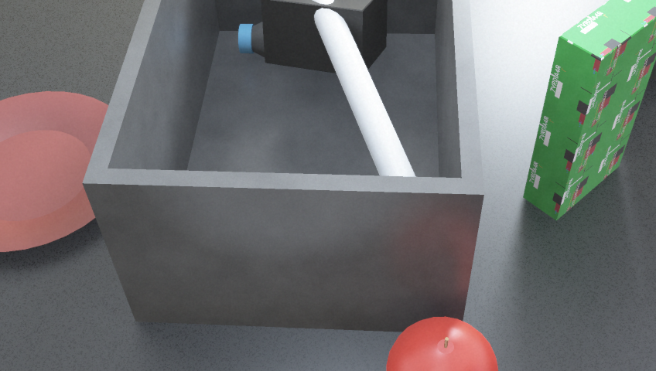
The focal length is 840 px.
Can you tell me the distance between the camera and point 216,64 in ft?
2.869

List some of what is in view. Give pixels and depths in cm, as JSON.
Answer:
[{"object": "box", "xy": [591, 103], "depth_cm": 62.5}]

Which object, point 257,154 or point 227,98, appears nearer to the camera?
point 257,154

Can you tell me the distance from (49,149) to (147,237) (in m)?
0.263

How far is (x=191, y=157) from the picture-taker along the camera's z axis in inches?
31.04

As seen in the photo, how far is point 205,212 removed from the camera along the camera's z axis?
0.561 meters

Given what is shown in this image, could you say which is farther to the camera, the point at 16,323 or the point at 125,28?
the point at 125,28

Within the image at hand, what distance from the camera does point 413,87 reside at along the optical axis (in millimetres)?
841

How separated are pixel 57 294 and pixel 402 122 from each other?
352mm

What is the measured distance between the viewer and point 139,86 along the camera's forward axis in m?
0.622

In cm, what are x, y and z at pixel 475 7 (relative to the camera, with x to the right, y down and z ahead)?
(16.3, -19.8, 92.8)

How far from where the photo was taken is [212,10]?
2.856ft

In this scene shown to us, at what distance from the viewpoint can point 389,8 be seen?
0.874 m

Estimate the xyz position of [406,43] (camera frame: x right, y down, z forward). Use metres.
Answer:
(0.083, -0.150, 0.887)

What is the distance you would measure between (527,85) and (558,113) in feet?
0.645

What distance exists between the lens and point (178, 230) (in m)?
0.579

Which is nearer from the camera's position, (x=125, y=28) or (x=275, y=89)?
(x=275, y=89)

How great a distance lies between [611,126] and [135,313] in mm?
415
